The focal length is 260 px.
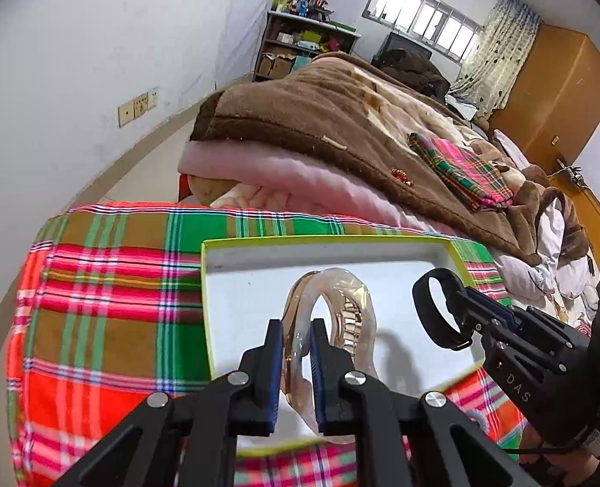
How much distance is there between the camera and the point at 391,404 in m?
0.060

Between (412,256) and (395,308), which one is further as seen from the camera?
(412,256)

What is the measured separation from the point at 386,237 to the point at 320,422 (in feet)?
0.709

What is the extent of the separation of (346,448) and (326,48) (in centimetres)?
232.8

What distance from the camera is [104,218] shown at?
206mm

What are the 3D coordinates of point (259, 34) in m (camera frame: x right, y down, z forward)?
(-0.296, -1.607, 1.539)

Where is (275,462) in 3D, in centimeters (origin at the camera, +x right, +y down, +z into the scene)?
(-1.6, 14.5, 13.0)

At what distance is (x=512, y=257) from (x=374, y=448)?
642 millimetres

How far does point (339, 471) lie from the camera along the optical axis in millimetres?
134

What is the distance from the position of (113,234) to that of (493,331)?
0.311m

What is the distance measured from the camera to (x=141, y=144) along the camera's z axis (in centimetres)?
94.6

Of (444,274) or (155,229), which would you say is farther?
(155,229)

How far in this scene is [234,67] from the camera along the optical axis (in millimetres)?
1464

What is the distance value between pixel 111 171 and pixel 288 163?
2.821 ft

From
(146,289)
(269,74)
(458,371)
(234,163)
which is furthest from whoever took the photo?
(269,74)

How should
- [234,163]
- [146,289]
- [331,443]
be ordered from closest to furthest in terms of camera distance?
[331,443]
[146,289]
[234,163]

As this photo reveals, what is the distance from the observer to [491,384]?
0.211 metres

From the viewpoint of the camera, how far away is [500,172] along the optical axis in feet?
2.493

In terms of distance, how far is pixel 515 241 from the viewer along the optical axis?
1.688 feet

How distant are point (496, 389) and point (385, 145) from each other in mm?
500

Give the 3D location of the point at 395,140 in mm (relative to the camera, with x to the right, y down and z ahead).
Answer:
(243, -265, 607)

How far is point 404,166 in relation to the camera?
1.708 ft

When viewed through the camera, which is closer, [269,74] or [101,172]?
[101,172]
